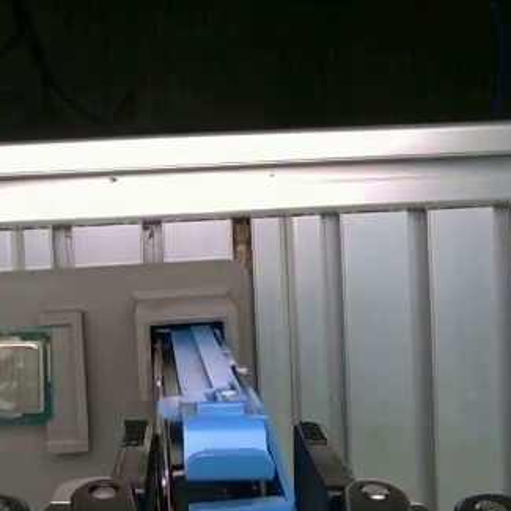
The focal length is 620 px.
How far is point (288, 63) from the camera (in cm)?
112.2
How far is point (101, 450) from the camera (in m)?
0.27
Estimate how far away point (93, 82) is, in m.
1.11
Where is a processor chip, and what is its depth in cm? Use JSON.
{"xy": [5, 365], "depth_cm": 25.3}
